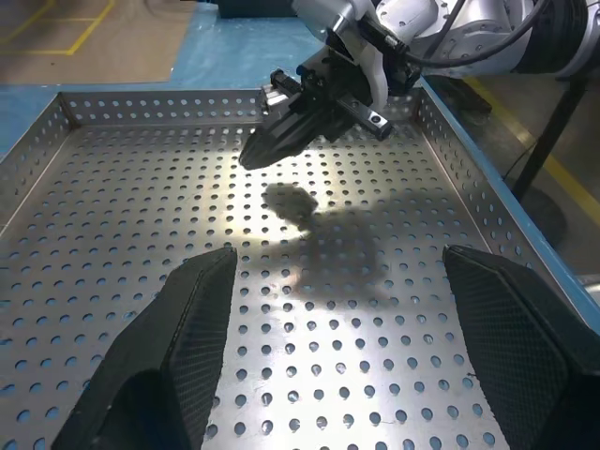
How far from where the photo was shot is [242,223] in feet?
0.993

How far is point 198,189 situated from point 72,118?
19.1 centimetres

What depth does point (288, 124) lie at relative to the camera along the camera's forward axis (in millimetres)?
268

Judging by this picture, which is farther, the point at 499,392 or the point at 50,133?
the point at 50,133

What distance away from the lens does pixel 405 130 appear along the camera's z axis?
1.346 feet

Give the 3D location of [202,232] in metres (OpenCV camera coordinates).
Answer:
(-0.079, 0.004, 0.295)

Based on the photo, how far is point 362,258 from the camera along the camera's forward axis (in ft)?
0.903

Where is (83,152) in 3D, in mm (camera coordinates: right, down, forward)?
(-221, -77, 371)

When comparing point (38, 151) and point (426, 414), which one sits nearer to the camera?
point (426, 414)

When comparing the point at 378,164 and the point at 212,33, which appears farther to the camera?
the point at 212,33

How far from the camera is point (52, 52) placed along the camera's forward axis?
551 millimetres

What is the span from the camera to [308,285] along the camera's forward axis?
258mm

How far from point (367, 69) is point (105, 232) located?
23.6cm

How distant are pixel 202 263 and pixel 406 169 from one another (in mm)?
308

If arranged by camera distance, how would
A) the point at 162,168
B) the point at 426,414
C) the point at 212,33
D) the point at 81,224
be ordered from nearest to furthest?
the point at 426,414
the point at 81,224
the point at 162,168
the point at 212,33

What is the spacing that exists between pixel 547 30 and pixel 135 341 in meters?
0.349

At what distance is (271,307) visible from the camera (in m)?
0.246

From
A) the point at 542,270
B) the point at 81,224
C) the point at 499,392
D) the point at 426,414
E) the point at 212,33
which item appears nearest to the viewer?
the point at 499,392

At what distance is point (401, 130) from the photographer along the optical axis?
0.410 metres

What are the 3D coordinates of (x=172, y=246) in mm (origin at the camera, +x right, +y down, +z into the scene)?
(-98, 15, 284)

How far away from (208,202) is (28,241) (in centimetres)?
14.2

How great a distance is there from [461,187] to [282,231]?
0.547 feet

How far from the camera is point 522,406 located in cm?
6.9
